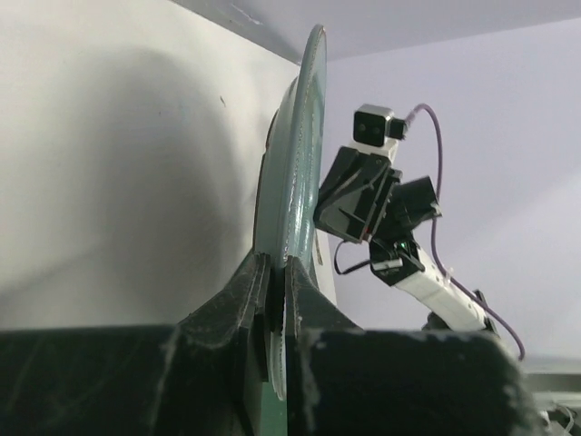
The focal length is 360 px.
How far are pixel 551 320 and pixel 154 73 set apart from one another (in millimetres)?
1167

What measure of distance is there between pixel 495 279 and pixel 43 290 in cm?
108.4

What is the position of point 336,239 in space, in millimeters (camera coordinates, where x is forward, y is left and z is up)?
(1030, -121, -51)

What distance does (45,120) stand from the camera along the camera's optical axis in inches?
5.66

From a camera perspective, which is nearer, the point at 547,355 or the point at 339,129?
the point at 339,129

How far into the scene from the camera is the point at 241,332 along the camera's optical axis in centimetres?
6.8

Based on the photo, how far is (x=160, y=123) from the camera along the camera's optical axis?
0.741 feet

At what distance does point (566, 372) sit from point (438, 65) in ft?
3.11

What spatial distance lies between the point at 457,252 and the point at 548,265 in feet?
0.76

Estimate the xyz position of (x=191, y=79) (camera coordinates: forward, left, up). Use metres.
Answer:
(0.272, 0.080, 0.109)

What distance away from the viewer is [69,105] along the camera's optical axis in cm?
15.6

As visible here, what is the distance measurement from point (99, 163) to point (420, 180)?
1.266 ft

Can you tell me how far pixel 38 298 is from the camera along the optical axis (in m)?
0.13

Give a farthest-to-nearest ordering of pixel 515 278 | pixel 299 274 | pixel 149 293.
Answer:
pixel 515 278 → pixel 149 293 → pixel 299 274

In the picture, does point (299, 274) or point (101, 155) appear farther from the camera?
point (101, 155)

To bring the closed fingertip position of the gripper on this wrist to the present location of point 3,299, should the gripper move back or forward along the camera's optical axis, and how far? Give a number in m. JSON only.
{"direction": "back", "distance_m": 0.028}

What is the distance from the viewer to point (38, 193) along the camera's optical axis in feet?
0.45

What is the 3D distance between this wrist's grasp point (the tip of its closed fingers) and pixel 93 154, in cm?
10.4

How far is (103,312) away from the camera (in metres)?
0.17

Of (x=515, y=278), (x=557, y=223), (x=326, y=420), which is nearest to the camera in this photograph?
(x=326, y=420)

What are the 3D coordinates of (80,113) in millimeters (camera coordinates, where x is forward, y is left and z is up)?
(162, 99, 50)

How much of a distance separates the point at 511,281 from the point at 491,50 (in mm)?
602

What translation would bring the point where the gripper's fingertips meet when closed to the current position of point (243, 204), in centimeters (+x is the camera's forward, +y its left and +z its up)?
(20.9, 4.6, 3.3)

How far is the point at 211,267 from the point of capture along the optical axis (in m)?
0.28

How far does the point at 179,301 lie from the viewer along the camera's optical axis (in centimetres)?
22.9

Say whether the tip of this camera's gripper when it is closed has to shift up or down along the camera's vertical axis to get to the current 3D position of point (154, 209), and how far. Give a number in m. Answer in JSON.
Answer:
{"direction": "up", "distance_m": 0.023}
